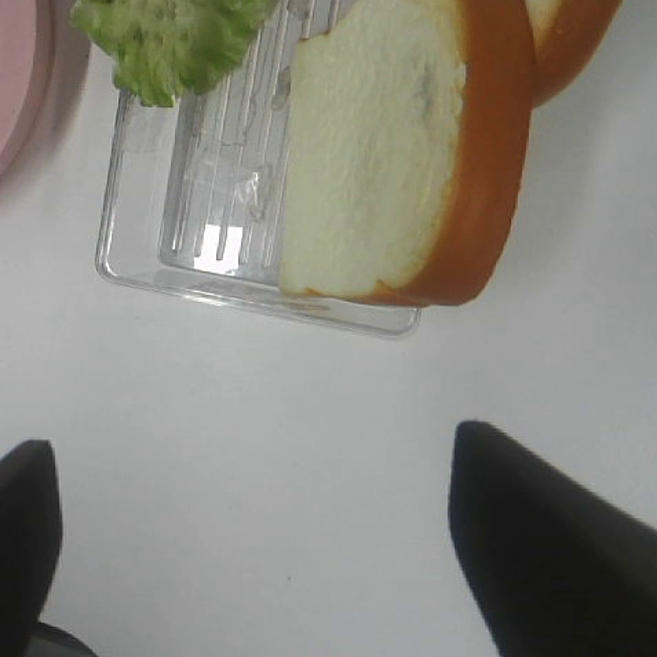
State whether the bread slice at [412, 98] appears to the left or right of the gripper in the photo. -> Right.
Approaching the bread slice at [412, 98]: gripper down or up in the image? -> Up.
